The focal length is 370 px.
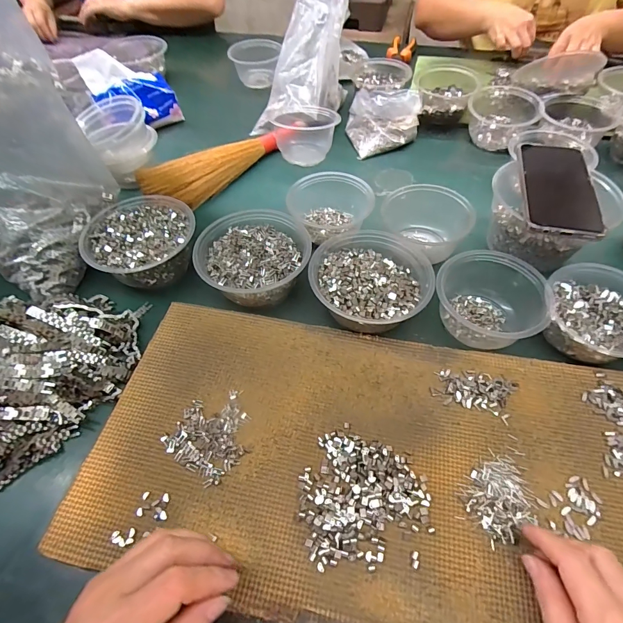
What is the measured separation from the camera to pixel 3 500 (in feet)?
1.09

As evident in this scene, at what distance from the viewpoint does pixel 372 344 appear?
41.4 cm

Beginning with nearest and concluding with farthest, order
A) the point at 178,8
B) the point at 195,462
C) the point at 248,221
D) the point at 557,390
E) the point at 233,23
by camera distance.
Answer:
1. the point at 195,462
2. the point at 557,390
3. the point at 248,221
4. the point at 178,8
5. the point at 233,23

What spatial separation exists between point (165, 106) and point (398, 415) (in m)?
0.67

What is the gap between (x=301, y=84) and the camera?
2.146 ft

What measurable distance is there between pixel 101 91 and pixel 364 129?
464mm

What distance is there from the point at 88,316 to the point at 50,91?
0.44 metres

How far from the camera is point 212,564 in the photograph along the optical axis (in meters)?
0.25

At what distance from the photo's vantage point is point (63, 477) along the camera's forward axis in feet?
1.11

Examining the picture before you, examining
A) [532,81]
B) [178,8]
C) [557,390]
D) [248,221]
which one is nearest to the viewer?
[557,390]

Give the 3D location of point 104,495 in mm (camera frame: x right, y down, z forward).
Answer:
(-181, 161, 322)

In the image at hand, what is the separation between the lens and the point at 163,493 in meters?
0.32

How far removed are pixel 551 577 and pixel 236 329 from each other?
349 mm

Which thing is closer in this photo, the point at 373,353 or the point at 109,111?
the point at 373,353

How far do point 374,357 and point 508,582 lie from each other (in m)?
0.21

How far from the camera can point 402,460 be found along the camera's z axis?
1.106ft

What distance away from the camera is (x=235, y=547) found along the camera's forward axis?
30.0 centimetres

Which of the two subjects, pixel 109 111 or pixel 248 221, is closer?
pixel 248 221

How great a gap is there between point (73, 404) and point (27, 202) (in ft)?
0.91

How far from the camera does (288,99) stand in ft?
2.15

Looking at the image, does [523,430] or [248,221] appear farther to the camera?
[248,221]

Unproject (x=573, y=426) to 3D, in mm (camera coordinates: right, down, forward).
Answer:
(251, 110, 352)

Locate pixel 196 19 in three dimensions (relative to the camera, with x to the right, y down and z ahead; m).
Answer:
(-0.283, -0.718, 0.906)
